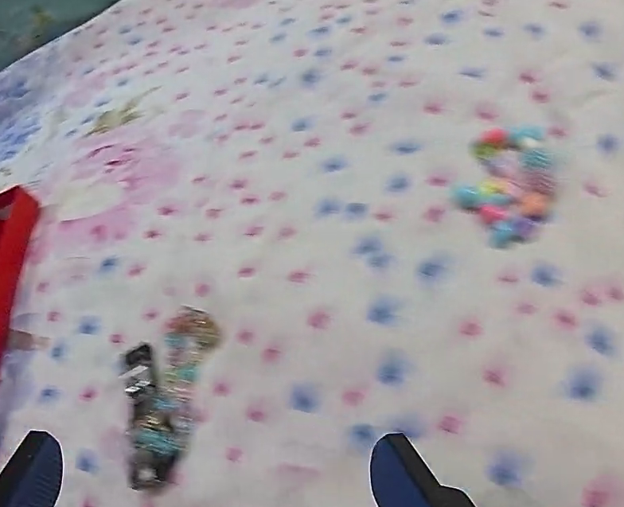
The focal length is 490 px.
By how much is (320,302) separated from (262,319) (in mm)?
30

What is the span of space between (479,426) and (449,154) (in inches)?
5.23

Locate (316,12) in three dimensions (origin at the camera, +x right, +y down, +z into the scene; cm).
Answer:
(1.2, -19.7, 36.9)

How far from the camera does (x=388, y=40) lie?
1.014 feet

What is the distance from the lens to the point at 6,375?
0.892 feet

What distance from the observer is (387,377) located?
179mm

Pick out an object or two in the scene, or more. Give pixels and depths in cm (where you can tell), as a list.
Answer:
- pastel bead bracelet (513,183)
- beaded hair clip (159,398): 23.1 cm

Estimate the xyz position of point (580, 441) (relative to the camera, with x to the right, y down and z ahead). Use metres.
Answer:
(0.091, 0.057, 0.135)

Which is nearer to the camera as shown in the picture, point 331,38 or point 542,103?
point 542,103

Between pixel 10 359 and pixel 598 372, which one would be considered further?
pixel 10 359

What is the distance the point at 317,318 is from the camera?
20.9cm

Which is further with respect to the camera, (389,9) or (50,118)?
(50,118)

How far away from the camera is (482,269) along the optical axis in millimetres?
189

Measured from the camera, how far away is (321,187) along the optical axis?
0.852 ft

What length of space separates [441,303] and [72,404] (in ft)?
0.676

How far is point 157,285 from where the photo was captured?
275mm

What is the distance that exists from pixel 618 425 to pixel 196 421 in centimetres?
18.0

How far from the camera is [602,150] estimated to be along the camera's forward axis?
7.79 inches
